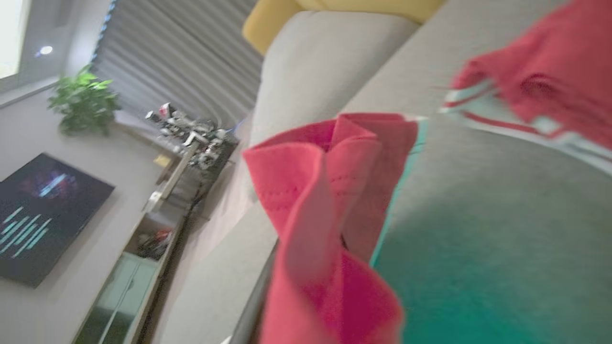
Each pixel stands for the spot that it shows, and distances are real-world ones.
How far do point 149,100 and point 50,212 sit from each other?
1.69 metres

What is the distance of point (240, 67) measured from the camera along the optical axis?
2.94 metres

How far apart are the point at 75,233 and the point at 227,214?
1431 millimetres

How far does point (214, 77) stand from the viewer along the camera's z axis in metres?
2.97

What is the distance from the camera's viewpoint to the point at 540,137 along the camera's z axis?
0.390 feet

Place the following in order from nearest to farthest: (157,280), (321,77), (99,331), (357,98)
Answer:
(357,98), (321,77), (99,331), (157,280)

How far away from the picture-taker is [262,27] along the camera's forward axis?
2.16 meters

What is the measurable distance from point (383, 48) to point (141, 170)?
10.115 ft

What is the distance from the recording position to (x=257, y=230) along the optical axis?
34.5cm

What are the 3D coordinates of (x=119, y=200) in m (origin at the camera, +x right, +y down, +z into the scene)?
(-1.922, 0.312, 2.380)

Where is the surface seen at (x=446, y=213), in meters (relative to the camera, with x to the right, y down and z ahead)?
(0.085, 0.026, 0.141)

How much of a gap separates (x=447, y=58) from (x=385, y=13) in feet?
1.43

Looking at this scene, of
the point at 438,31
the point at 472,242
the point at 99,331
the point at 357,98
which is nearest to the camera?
the point at 472,242

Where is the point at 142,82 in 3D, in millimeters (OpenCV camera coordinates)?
(-2036, -1097, 2887)

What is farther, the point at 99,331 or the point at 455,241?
the point at 99,331

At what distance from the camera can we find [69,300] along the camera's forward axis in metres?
1.67

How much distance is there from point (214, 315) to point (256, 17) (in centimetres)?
239.9

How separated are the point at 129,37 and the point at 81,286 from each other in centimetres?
257.2

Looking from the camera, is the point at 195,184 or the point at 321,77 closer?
the point at 321,77

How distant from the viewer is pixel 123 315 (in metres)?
1.58

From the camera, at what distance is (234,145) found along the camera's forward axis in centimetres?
261.3

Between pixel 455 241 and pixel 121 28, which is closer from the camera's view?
pixel 455 241

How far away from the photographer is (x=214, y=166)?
2512 mm
